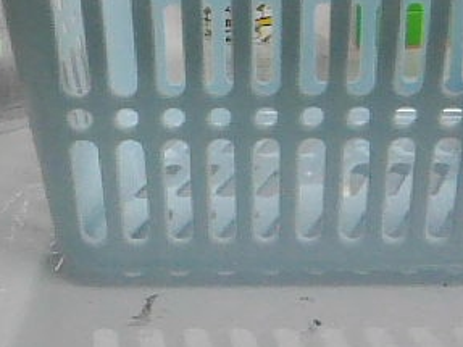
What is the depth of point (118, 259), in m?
0.358
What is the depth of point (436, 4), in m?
0.301
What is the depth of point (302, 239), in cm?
35.5
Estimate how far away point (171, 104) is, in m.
0.322
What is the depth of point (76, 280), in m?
0.375
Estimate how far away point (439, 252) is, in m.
0.357
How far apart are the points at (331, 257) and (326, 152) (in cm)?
5.5
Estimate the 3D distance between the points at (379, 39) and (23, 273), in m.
0.206
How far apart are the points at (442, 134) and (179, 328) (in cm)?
14.0
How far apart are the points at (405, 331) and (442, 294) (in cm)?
3.2
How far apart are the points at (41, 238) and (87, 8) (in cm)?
15.5
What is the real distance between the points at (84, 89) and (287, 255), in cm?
11.8
